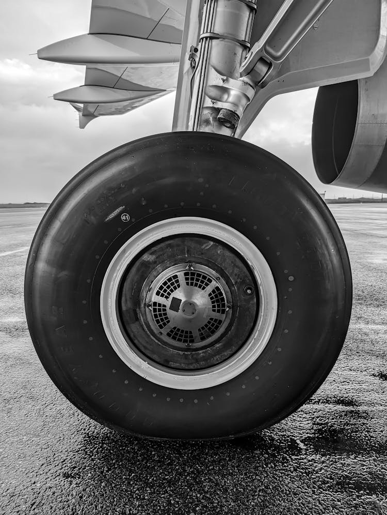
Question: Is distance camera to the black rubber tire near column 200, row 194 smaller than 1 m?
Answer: Nope.

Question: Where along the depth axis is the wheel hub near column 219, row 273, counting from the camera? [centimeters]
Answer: About 202.2 cm.

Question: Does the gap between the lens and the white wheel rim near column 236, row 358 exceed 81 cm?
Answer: Yep.

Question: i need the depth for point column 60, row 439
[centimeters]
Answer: About 214.7 cm.

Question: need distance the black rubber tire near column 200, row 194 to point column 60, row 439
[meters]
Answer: About 1.052 m.

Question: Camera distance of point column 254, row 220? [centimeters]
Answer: About 196.7 cm.

